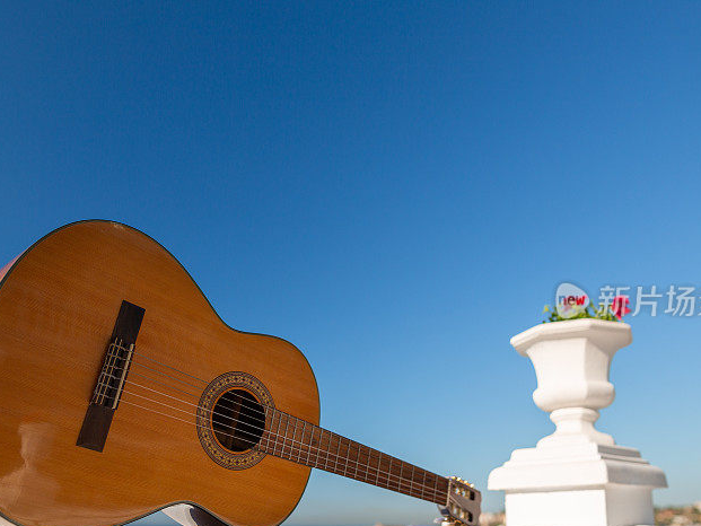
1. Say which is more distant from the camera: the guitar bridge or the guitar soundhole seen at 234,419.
the guitar soundhole
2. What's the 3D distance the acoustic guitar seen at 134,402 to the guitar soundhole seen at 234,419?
approx. 17.5 cm
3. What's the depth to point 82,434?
approx. 87.6 cm
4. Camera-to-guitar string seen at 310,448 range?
approx. 116.3 cm
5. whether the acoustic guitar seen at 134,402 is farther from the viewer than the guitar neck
no
